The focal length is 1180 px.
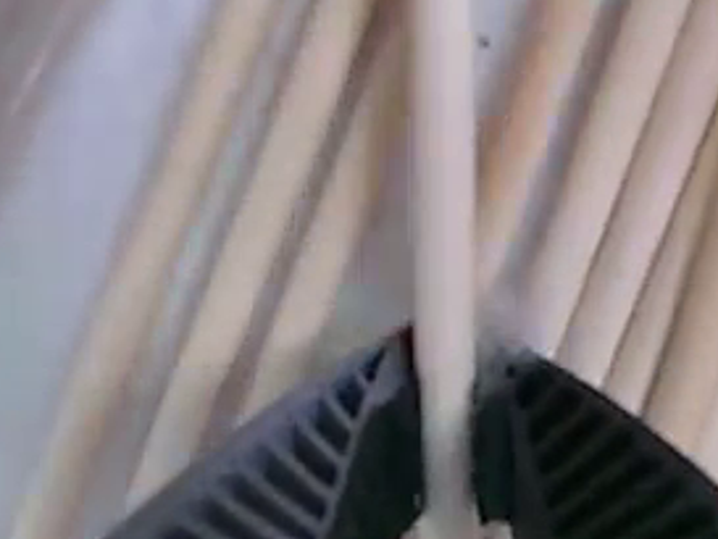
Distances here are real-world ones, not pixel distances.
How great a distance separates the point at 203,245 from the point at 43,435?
0.109ft

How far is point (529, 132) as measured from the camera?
0.123 m

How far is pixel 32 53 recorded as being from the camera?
128 mm

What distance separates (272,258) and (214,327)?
0.011 m

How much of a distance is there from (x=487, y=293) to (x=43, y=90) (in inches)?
2.07

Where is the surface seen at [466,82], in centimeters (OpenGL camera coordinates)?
(1.1, 1.9, -11.9)

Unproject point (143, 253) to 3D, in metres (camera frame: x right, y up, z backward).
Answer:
(-0.024, 0.002, -0.137)

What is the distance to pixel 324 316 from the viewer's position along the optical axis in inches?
5.40

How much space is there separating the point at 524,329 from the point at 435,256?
0.016m

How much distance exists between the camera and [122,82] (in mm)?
130

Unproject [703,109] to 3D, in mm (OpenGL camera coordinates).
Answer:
(36, 16, -119)

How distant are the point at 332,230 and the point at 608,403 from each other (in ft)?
0.121

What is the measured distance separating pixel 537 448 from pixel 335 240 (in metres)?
0.034

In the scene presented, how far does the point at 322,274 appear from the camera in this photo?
13.4cm

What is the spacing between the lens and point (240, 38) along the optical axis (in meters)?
0.124

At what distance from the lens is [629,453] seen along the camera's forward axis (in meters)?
0.109

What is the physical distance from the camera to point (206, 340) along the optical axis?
13.9 centimetres

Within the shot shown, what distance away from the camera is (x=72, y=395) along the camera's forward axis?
0.478 feet
